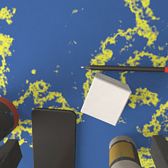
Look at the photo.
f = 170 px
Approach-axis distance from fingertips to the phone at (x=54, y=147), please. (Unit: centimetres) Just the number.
12.0
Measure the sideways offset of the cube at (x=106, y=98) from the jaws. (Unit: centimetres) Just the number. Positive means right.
2.1
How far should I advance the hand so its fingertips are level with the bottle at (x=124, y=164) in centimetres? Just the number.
5.2
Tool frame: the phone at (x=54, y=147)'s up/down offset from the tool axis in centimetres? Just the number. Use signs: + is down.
10.9
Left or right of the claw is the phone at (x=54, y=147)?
left
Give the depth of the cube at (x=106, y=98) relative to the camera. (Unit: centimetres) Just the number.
21.4
